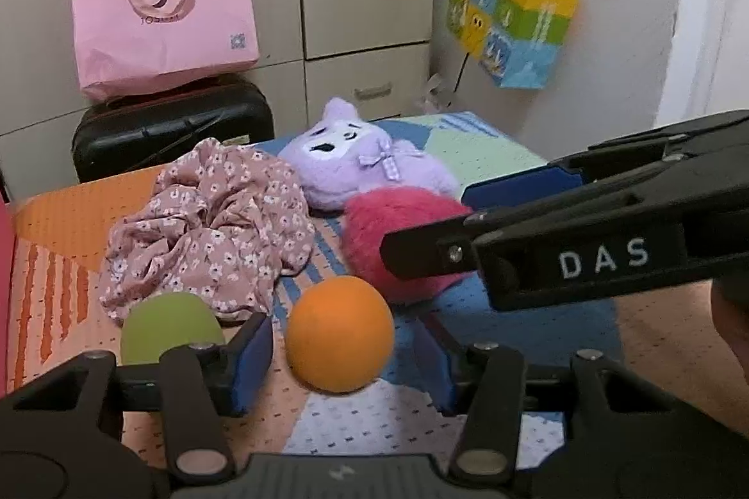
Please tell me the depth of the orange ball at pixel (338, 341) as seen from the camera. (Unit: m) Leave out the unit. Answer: 0.163
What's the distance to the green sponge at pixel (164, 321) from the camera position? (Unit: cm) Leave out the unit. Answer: 15.9
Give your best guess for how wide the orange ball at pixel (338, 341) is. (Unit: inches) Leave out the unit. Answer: 1.5
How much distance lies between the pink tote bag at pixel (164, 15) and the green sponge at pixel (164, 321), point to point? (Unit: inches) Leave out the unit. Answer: 28.3
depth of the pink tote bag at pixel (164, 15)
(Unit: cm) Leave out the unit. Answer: 72.7
